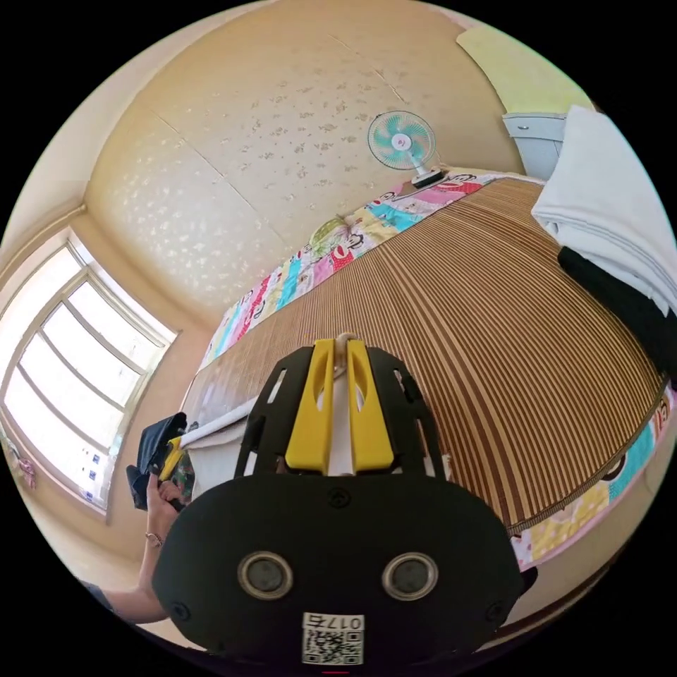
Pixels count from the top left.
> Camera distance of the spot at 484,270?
It's roughly 0.331 meters from the lens.
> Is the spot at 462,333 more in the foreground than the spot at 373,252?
yes
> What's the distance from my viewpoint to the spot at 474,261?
It's 0.357 meters away.
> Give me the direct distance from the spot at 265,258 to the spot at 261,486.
I'd say 1.679 meters.
